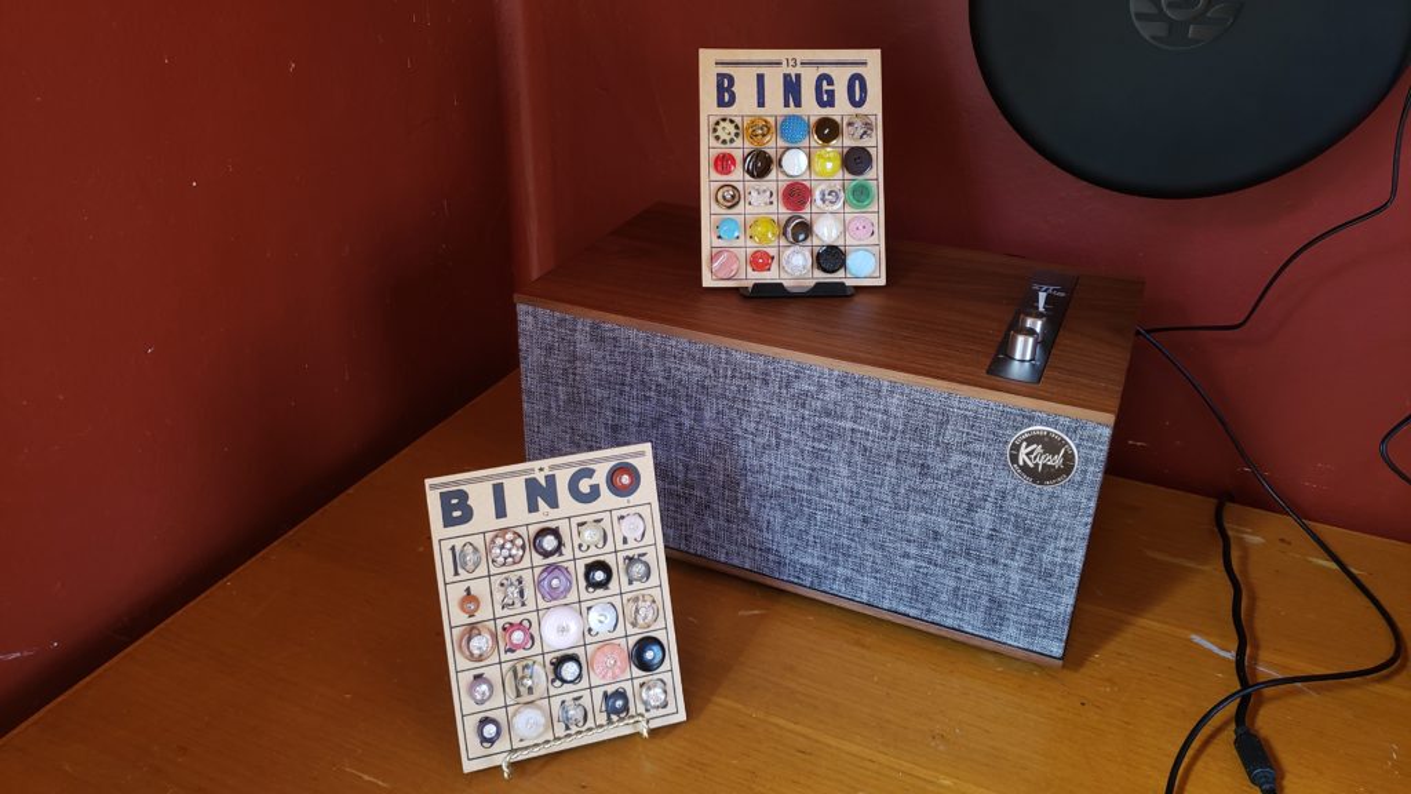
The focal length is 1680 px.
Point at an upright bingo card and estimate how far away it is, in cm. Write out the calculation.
Position in the image: (553, 603)
Edges: (553, 458), (555, 749)
Apparent size = √((555 - 553)² + (749 - 458)²) = 291 px
Physical size ≈ 15.7 cm
Depth = focal length · physical size / apparent size = 1680 · 15.7 / 291 = 90.6 cm
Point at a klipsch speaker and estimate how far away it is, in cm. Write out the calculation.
Position in the image: (846, 422)
Edges: (521, 338), (1097, 487)
Apparent size = √((1097 - 521)² + (487 - 338)²) = 595 px
Physical size ≈ 34.4 cm
Depth = focal length · physical size / apparent size = 1680 · 34.4 / 595 = 97.1 cm
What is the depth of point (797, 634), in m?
1.00
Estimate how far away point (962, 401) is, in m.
0.91
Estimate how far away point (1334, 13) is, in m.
0.91
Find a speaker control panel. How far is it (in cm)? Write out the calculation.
Position in the image: (1034, 328)
Edges: (1007, 379), (1061, 273)
Apparent size = √((1061 - 1007)² + (379 - 273)²) = 119 px
Physical size ≈ 6.7 cm
Depth = focal length · physical size / apparent size = 1680 · 6.7 / 119 = 94.6 cm
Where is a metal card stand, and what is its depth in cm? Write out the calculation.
Position in the image: (573, 738)
Edges: (500, 761), (646, 718)
Apparent size = √((646 - 500)² + (761 - 718)²) = 152 px
Physical size ≈ 8.3 cm
Depth = focal length · physical size / apparent size = 1680 · 8.3 / 152 = 91.7 cm
